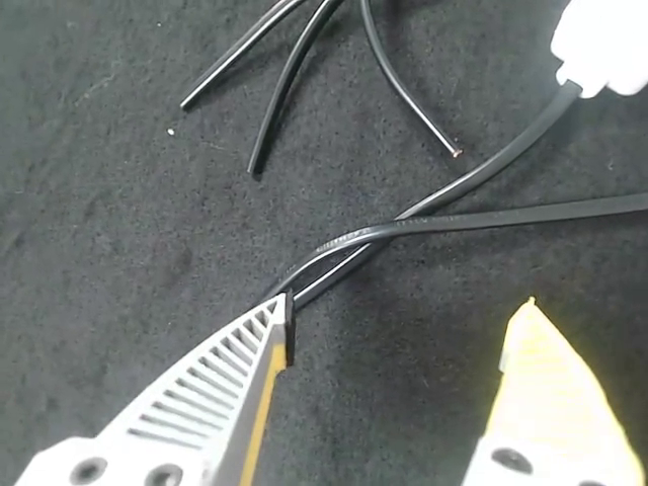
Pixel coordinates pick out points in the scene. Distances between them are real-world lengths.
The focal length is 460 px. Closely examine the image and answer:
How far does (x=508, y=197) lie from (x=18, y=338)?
0.571 ft

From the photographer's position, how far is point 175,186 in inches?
6.30

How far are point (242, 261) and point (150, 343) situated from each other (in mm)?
42

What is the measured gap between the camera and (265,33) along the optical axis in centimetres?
15.6

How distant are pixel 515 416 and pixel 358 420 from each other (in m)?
0.059

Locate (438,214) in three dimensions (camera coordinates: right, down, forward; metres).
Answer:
(0.037, -0.007, 0.138)

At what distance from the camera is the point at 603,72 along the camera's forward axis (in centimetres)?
12.1

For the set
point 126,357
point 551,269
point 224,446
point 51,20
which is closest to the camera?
point 224,446

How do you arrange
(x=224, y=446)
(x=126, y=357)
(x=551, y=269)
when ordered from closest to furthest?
1. (x=224, y=446)
2. (x=551, y=269)
3. (x=126, y=357)

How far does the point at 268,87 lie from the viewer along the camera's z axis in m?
0.156

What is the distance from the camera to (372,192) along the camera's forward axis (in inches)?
5.63

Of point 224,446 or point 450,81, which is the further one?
point 450,81

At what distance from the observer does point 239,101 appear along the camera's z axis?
158 mm

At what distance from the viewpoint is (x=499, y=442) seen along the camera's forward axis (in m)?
0.074

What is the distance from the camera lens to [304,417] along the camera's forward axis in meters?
0.140

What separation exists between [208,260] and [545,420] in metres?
0.107

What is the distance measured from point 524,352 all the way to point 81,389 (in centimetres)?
14.2

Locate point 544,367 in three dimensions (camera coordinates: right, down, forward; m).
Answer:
(0.049, 0.027, 0.098)

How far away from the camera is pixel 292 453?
140mm

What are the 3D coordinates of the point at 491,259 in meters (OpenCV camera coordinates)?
(0.051, 0.006, 0.132)

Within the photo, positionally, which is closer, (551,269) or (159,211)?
(551,269)

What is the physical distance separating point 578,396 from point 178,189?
130 mm

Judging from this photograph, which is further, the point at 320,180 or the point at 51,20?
the point at 51,20
